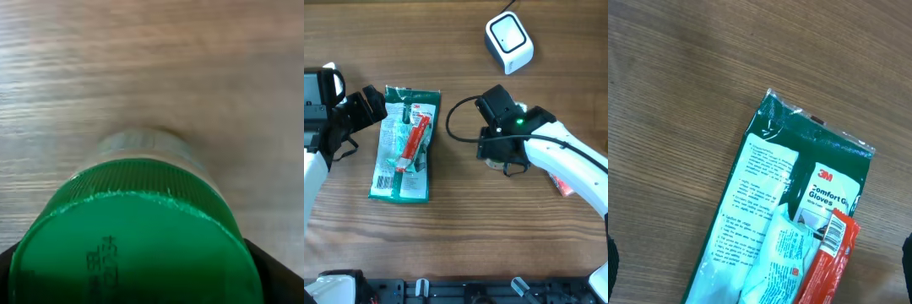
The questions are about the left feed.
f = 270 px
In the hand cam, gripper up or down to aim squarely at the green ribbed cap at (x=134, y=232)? up
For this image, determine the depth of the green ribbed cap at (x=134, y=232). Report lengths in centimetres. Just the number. 6.5
